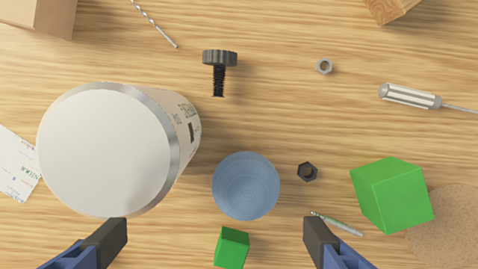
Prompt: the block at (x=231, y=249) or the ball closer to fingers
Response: the ball

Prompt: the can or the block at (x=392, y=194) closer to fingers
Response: the can

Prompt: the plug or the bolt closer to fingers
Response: the bolt

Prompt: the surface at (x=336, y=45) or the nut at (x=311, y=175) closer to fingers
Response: the nut at (x=311, y=175)

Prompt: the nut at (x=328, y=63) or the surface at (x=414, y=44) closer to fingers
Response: the nut at (x=328, y=63)

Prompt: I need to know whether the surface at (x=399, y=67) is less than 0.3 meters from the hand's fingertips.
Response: yes

